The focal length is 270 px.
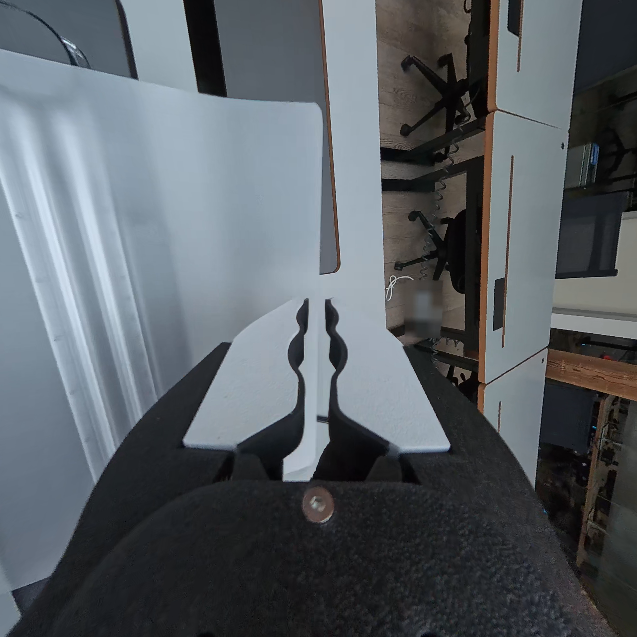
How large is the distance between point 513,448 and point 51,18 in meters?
2.266

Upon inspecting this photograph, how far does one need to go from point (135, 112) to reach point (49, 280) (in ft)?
0.284

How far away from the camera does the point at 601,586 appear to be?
3260 mm

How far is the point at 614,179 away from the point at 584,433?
338.1 cm

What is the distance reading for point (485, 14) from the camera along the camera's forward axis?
1069 mm

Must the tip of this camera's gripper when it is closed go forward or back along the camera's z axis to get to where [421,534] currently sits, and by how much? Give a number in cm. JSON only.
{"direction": "back", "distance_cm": 9.8}

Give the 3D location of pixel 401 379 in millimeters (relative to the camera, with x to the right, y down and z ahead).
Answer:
(26, 19, 83)

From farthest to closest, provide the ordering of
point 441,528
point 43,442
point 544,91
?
1. point 544,91
2. point 43,442
3. point 441,528

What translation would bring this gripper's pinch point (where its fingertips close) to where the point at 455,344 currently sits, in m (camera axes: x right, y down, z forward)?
(1.315, 0.262, 2.429)

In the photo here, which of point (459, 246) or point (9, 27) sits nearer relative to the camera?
point (9, 27)

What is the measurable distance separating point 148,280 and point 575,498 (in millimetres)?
5175

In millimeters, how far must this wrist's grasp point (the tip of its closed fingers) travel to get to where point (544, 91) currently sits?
1846

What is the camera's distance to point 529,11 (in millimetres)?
1092

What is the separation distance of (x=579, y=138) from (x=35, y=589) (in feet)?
16.442

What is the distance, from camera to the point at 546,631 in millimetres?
37

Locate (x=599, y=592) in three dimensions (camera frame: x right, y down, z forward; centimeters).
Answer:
(344.7, 336.5, 328.4)

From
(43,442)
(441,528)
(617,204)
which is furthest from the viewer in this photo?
(617,204)

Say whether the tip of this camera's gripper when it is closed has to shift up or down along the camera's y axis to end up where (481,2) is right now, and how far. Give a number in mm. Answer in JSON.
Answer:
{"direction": "up", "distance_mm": 1258}

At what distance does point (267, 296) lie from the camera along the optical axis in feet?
0.592

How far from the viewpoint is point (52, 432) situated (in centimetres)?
12.6

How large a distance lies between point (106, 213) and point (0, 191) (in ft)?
0.108

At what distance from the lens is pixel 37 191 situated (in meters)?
0.112

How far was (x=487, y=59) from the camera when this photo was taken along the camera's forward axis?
3.582ft

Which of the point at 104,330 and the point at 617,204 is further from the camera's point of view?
the point at 617,204

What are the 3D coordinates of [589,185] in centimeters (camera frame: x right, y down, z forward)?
(278.5, -136.9, 274.7)

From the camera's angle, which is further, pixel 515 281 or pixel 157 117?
pixel 515 281

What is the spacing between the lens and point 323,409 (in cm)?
29.5
